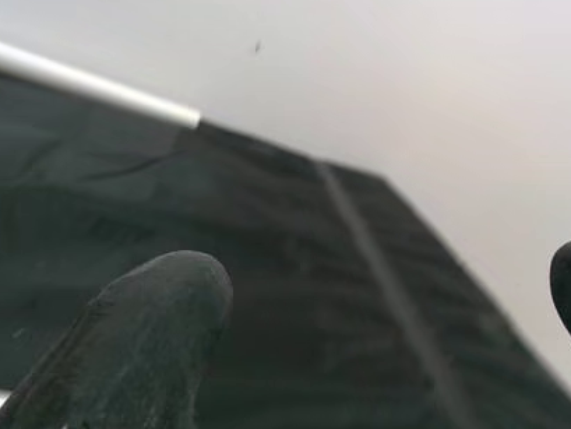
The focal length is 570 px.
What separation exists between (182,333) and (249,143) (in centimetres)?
61.7

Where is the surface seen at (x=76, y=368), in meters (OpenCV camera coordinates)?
(-0.023, 0.017, 0.065)

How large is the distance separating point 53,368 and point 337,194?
569 millimetres

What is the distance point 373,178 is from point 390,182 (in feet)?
0.092

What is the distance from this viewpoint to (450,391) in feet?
1.083

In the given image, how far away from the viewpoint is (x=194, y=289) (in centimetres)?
8.3

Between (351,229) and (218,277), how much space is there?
450 mm

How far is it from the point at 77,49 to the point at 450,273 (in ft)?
1.539

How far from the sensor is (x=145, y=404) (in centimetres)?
6.8

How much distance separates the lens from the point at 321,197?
0.595 metres

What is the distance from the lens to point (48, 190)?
383 millimetres

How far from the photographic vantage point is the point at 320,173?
684 millimetres

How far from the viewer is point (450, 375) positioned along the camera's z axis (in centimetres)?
34.8

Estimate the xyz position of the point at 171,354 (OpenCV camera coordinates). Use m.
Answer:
(-0.014, 0.018, 0.073)

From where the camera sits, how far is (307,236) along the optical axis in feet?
1.576

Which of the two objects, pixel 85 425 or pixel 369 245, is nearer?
pixel 85 425

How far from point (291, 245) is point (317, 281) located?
5.1 cm

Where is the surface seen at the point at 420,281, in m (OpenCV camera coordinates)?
(0.118, 0.058, 0.482)

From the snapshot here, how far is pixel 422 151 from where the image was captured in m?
0.762
